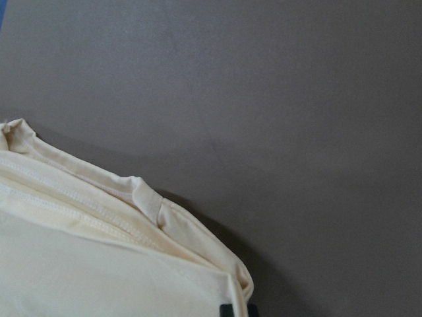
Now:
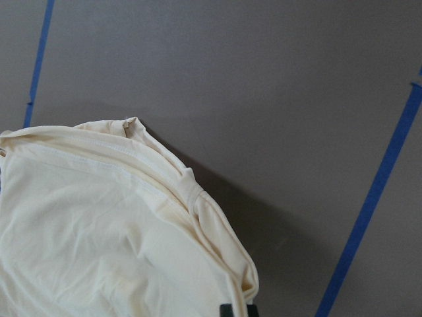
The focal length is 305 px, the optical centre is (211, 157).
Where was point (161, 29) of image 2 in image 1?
out of view
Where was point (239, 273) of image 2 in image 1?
moved
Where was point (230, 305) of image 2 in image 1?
moved
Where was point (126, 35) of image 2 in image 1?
out of view
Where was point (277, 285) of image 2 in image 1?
out of view
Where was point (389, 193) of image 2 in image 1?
out of view
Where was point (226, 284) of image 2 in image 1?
moved
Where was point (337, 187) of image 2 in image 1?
out of view
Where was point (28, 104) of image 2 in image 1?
out of view
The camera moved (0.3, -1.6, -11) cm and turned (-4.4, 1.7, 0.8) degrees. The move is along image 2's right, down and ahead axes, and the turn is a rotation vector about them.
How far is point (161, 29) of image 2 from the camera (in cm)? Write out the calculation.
Same point in image 1: out of view, so can't triangulate
Depth by eye: about 31.7 cm
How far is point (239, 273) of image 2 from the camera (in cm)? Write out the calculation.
Same point in image 1: it moved, so can't triangulate
Depth by eye: about 19.0 cm
